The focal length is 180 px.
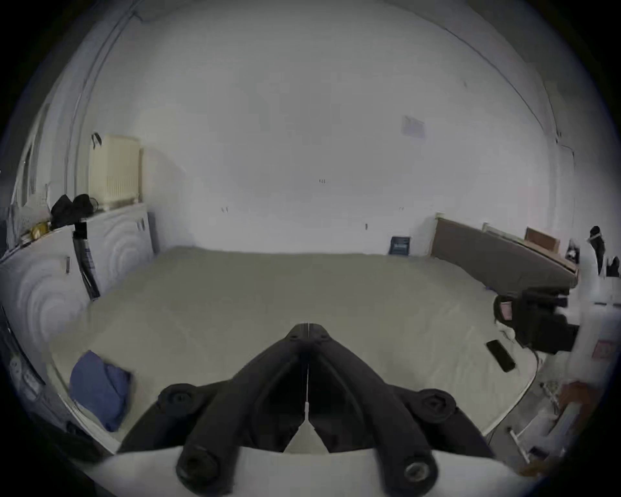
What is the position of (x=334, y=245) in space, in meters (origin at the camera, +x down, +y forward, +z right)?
(-0.025, 1.277, 0.164)

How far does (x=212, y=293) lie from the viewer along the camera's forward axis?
640 millimetres

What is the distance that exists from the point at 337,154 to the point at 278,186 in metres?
0.440

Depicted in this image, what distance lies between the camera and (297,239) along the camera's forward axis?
48.69 inches

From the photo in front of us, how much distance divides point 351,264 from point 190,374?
3.041 feet

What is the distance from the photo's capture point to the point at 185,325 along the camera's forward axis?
0.454 metres

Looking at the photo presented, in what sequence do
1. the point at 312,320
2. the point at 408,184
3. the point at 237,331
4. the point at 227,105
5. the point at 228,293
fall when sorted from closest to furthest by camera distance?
the point at 237,331 < the point at 312,320 < the point at 228,293 < the point at 227,105 < the point at 408,184

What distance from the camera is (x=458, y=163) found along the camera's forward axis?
115.6 cm

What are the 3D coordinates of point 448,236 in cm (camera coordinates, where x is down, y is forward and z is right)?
(-9.5, 107.7, 98.6)

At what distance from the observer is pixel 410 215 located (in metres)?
1.266

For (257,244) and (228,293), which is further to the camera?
(257,244)

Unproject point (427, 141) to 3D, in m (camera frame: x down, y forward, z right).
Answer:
(-0.844, 1.087, 0.913)

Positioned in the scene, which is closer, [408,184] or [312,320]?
[312,320]

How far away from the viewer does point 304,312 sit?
60.3cm

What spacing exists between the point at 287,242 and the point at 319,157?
605 mm

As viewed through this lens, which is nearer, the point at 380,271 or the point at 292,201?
the point at 380,271

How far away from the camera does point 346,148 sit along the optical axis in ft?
3.531

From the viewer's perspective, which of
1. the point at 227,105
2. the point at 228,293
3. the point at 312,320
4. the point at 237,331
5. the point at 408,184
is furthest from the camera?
the point at 408,184

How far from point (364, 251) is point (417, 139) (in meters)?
0.972

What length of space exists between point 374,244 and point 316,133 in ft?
2.877

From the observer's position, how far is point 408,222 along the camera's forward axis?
1283 millimetres

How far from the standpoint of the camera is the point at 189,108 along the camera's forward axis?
2.785 ft

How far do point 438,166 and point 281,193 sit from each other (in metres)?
1.262
